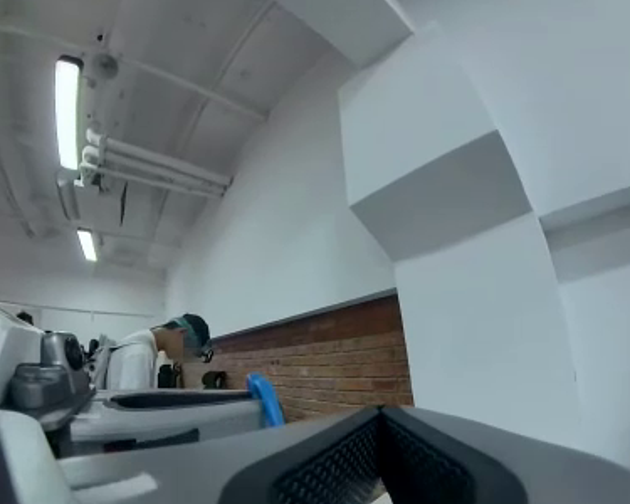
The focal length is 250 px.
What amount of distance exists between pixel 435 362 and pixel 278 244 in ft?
3.538

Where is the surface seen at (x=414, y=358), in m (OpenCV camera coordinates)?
(0.259, 0.290, 0.608)

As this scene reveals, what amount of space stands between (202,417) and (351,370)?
3.477 ft

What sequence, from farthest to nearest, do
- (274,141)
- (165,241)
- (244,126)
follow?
(165,241) > (244,126) > (274,141)

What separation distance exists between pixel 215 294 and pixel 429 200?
6.922 feet

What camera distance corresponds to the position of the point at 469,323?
0.503 meters

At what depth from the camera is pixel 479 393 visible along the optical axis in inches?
17.35

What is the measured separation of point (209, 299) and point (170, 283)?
3.026 m

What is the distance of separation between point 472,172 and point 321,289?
2.470ft

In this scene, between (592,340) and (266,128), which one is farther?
(266,128)

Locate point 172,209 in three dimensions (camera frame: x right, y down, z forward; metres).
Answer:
(-1.980, -0.607, 3.496)

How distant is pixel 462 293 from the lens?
532 millimetres

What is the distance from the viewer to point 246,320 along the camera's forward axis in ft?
5.416

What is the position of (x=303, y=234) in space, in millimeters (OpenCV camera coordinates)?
(-58, -86, 1258)

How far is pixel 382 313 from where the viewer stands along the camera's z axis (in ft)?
3.151

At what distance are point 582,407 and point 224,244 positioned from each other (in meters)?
2.452

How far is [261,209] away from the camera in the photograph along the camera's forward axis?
5.705 feet

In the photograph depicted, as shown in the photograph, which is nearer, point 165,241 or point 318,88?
point 318,88

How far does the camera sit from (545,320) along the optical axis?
366 mm

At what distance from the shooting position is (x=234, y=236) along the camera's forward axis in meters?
2.077

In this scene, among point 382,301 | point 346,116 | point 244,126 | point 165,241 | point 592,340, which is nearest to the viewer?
point 592,340

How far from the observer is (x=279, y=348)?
5.058 ft

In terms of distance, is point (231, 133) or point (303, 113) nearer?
point (303, 113)
